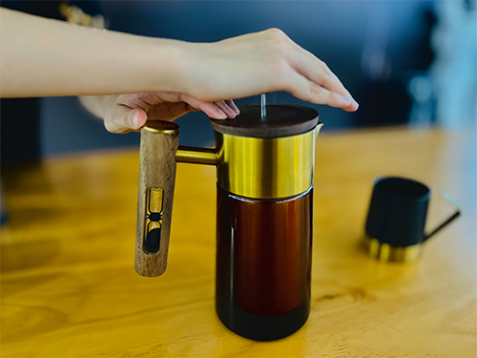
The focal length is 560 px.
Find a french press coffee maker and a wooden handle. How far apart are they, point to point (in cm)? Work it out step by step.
French press coffee maker: at (242, 212), depth ≈ 50.2 cm
Wooden handle: at (155, 197), depth ≈ 50.8 cm
Difference in the image plane ≈ 8.0 cm
Depth difference = 50.8 − 50.2 = 0.6 cm
Distance = √(difference in the image plane² + depth difference²) = √(8.0² + 0.6²) = 8.0 cm
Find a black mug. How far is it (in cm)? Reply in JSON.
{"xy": [399, 219], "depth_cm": 65.2}
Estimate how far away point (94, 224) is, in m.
0.774
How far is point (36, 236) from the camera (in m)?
0.738
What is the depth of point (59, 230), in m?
0.756
